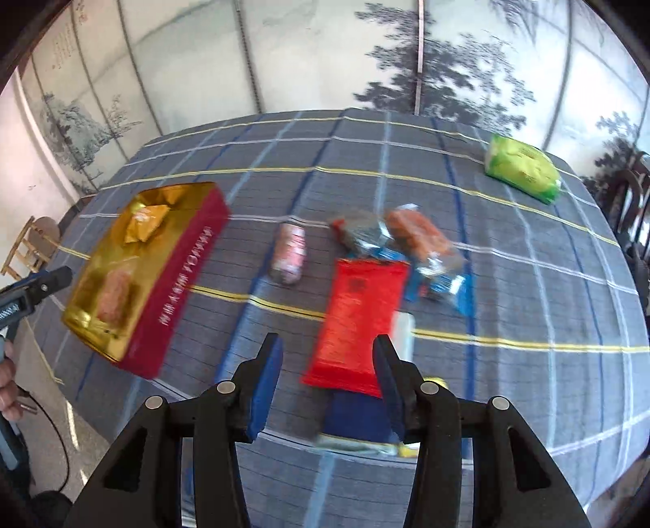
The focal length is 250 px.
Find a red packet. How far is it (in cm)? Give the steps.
Pixel: (366, 292)
Edges: (326, 317), (390, 331)
Apparent size = √((390 - 326)² + (331 - 317)²) = 66 px
Actual size ≈ 5.0 cm
Depth = focal length × actual size / apparent size = 250 × 5.0 / 66 = 18.9 cm
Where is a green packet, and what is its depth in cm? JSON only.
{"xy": [513, 162], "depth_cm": 27.6}
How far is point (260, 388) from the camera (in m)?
0.08
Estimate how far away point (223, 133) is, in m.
0.49
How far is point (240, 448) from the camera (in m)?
0.15
